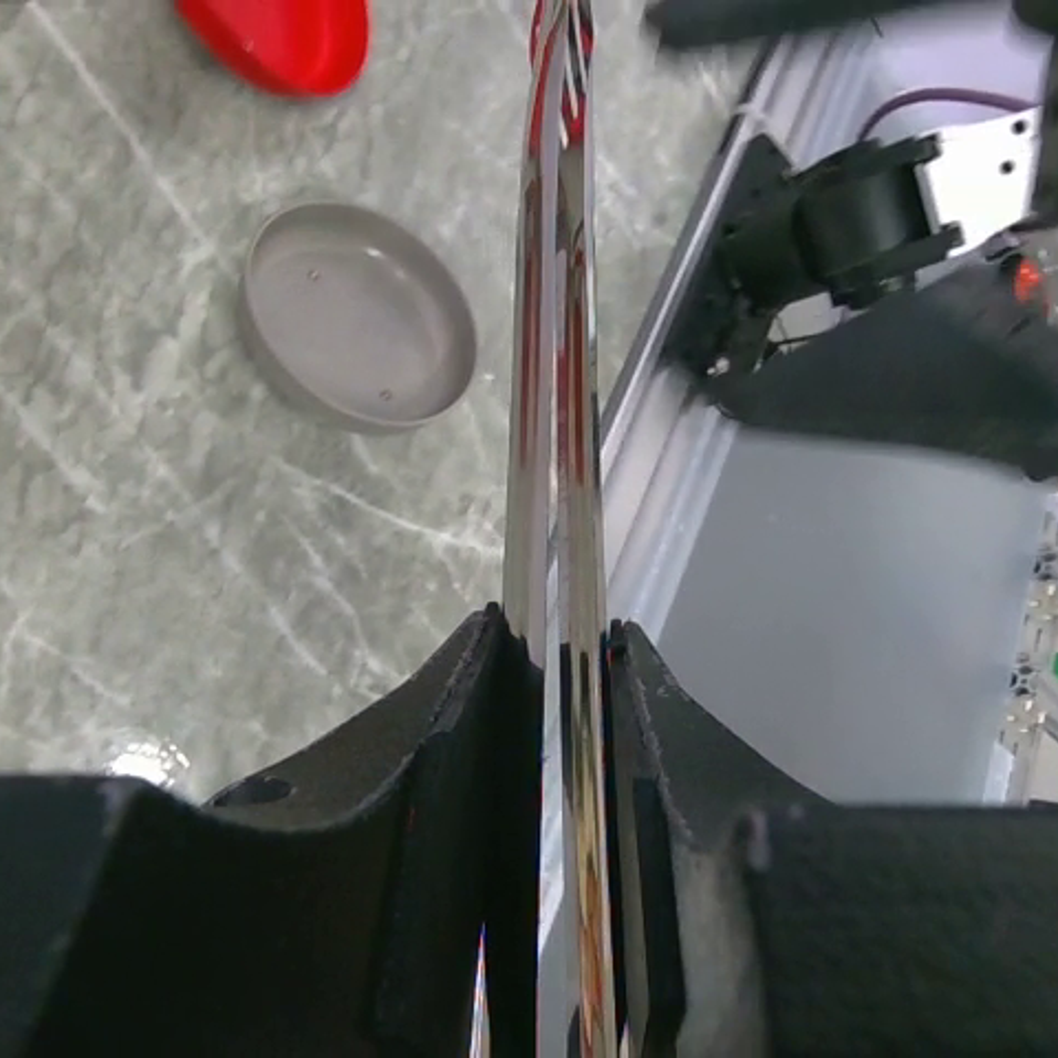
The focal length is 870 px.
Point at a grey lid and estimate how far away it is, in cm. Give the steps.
Location: (358, 316)
Edge pixels: (245, 263), (470, 376)
Size in the image = √((470 - 245)² + (376 - 263)²) = 252 px
Real size ≈ 11.0 cm
Distance from the camera = focal length · real size / size in the image = 870 · 11.0 / 252 = 38.0 cm
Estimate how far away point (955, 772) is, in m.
0.725
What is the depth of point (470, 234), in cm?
45.6
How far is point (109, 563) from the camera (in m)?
0.343
